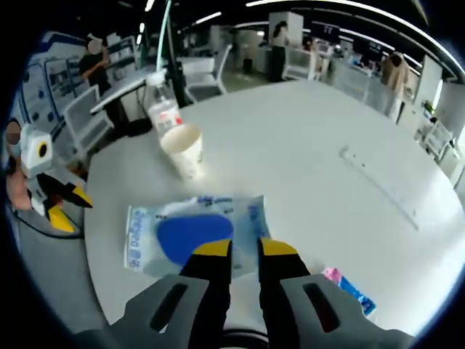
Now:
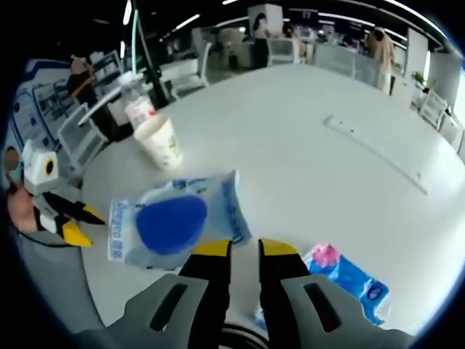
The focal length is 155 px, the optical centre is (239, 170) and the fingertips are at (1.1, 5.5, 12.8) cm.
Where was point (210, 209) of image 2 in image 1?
[236, 231]
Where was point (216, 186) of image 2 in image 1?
[243, 208]
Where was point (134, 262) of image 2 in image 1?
[153, 273]
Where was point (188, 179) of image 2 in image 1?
[214, 197]
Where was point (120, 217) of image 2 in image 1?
[139, 226]
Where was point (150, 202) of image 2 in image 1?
[172, 215]
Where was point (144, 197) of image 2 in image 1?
[165, 208]
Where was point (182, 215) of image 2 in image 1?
[207, 233]
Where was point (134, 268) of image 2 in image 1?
[151, 277]
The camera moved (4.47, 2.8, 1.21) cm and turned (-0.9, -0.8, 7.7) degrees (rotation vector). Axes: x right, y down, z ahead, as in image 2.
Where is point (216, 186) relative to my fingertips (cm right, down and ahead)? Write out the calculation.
Match in image 1: (243, 208)
Lens distortion: small
Without the rotation = (243, 208) rotated by (0.9, 0.8, -7.7) degrees = (250, 204)
Disparity in x = 250 - 216 = 34 px
Pixels from centre = 250 - 239 = 11 px
Depth = (focal length · move right - pixels from centre · move ahead) / disparity = (155 · 4.47 - 11 · 1.21) / 34 = (692.85 - 13.31) / 34 = 679.54 / 34 = 20.0 cm
Right of the camera = (x - centre x) · depth / focal length = (216 - 239) · 20.0 / 155 = -3.0 cm
Down from the camera = (y - centre y) · depth / focal length = (186 - 170) · 20.0 / 155 = 2.1 cm
Offset = (right, down, depth) - fingertips = (-3.0, 2.1, 20.0) - (1.1, 5.5, 12.8) = (-4.1, -3.4, 7.2) cm
Between the fingers? no
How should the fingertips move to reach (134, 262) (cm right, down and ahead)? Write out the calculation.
Match in image 1: (153, 273)
Lens distortion: too large to triangulate
Depth ≈ 13.6 cm
Right of the camera ≈ -13.4 cm
Down from the camera ≈ 11.6 cm
Offset = (right, down, depth) - fingertips = (-13.4, 11.6, 13.6) - (1.1, 5.5, 12.8) = (-14.5, 6.1, 0.8) cm
Between the fingers? no
